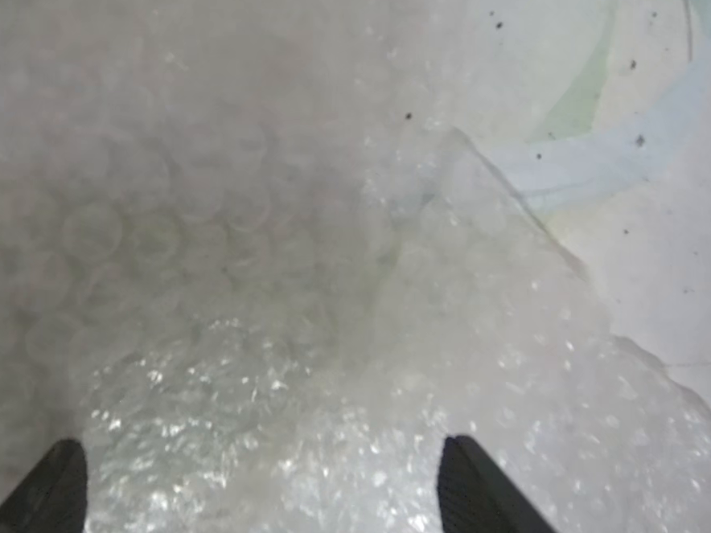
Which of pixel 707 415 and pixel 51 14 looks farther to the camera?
pixel 707 415

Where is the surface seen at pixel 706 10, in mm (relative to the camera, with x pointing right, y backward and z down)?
(93, -152, -65)

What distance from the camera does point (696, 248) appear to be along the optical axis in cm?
17.2

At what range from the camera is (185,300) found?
10.1 cm

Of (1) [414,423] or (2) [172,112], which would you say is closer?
(2) [172,112]

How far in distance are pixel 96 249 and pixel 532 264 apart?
102mm

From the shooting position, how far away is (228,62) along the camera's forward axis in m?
0.093

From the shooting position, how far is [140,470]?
10.5 cm

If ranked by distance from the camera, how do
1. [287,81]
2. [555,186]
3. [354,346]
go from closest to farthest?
[287,81]
[354,346]
[555,186]

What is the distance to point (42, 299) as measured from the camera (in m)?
0.089

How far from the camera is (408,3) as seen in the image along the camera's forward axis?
10.8cm

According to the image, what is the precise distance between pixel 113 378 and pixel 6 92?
0.167 ft

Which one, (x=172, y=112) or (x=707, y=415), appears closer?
(x=172, y=112)

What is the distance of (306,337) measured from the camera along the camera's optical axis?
0.115m

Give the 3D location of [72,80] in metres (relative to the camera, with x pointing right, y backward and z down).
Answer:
(-0.047, -0.081, -0.029)

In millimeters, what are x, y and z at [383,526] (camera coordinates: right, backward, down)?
(5, -136, 54)

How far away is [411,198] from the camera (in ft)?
0.395

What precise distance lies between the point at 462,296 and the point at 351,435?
0.039 m

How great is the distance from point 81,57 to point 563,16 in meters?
0.108

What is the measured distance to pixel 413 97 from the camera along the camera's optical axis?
0.114m

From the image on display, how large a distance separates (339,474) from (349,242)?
0.048 meters

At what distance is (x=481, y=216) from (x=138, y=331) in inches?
3.14

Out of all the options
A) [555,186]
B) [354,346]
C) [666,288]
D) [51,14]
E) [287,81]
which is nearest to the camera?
[51,14]
